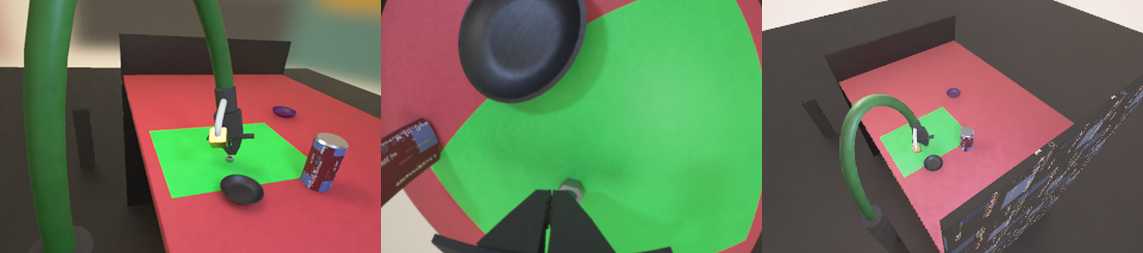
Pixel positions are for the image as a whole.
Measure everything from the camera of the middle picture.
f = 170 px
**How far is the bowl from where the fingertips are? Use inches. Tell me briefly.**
About 4.0 inches straight-line.

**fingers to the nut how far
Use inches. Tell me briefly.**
1.1 inches in a straight line.

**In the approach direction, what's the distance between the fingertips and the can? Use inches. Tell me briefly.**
0.6 inches in the pointing direction.

